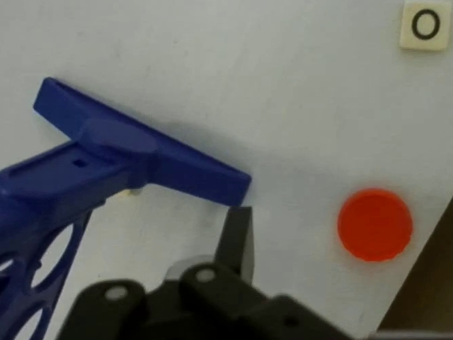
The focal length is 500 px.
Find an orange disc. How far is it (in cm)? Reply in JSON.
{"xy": [376, 226], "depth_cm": 21.3}
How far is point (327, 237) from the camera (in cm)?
22.2
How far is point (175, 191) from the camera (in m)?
0.226
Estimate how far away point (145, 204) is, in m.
0.229
